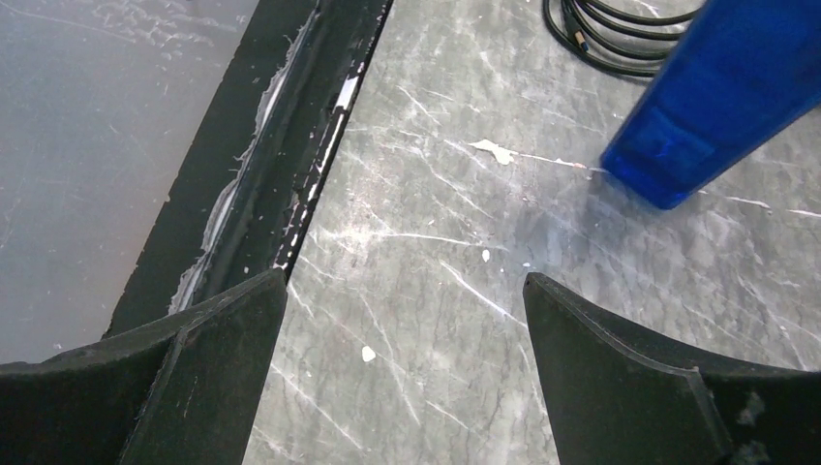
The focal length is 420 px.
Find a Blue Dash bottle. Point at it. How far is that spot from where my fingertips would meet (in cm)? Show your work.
Where the fingertips would meet: at (401, 283), depth ≈ 14.9 cm
Blue Dash bottle: at (734, 87), depth ≈ 19.0 cm
Forward = object depth - fingertip depth = 19.0 - 14.9 = 4.1 cm
Right of the fingertips ≈ 15.1 cm
Down from the fingertips ≈ -8.4 cm
Total distance = sqrt(forward^2 + right^2 + down^2) = sqrt(4.1^2 + 15.1^2 + (-8.4)^2) = 17.8 cm
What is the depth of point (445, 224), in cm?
31.0
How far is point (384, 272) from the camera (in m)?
0.302
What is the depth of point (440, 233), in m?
0.308
